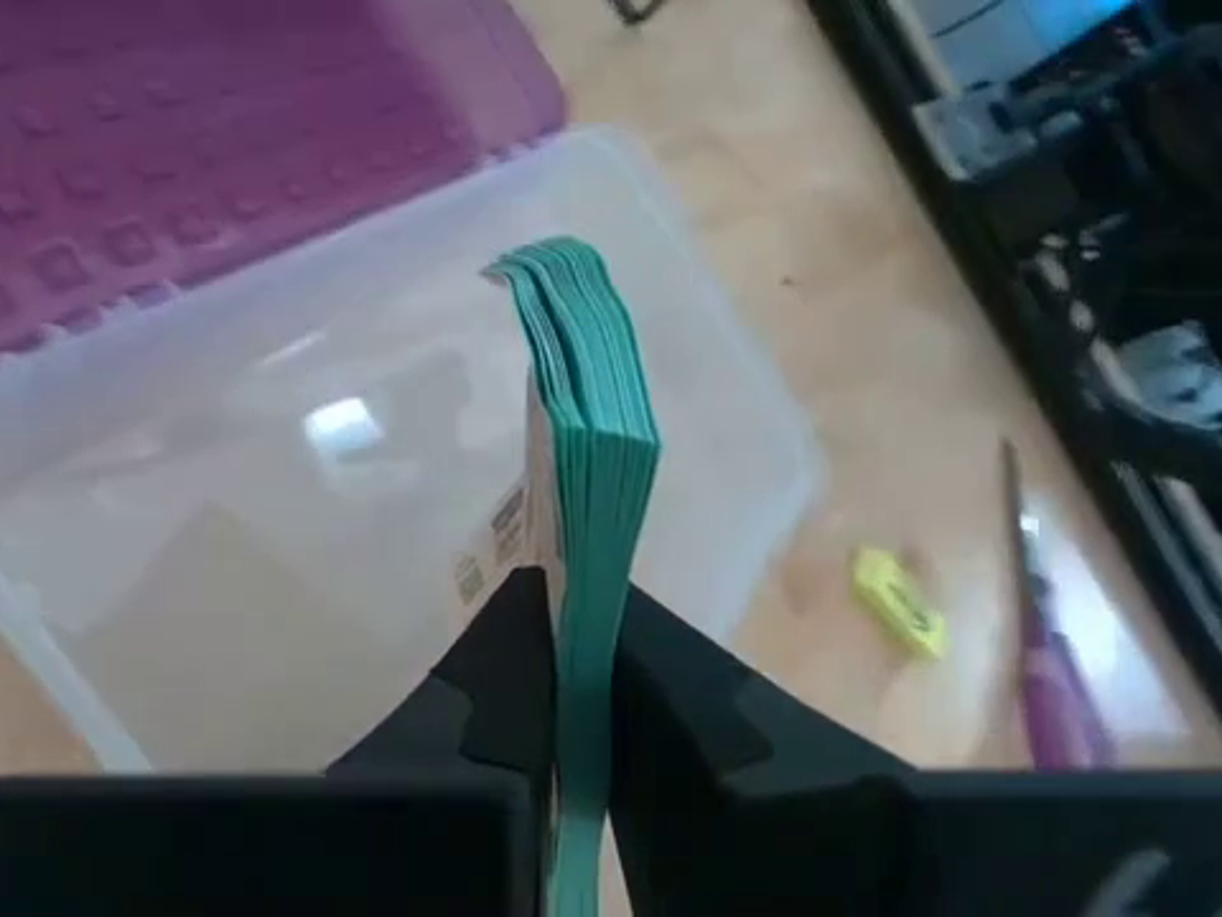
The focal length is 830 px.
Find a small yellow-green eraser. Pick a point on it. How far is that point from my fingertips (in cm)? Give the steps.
Where the fingertips would meet: pixel (572, 611), depth ≈ 11.0 cm
Small yellow-green eraser: pixel (887, 587), depth ≈ 31.6 cm
Forward = object depth − fingertip depth = 31.6 − 11.0 = 20.6 cm
Right of the fingertips ≈ 14.1 cm
Down from the fingertips ≈ 2.7 cm
Distance = √(forward² + right² + down²) = √(20.6² + 14.1² + 2.7²) = 25.1 cm
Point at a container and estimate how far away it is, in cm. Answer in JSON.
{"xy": [210, 482], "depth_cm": 18.0}
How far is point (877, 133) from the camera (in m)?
0.481
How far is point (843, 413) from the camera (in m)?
0.355
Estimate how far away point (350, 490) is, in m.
0.199
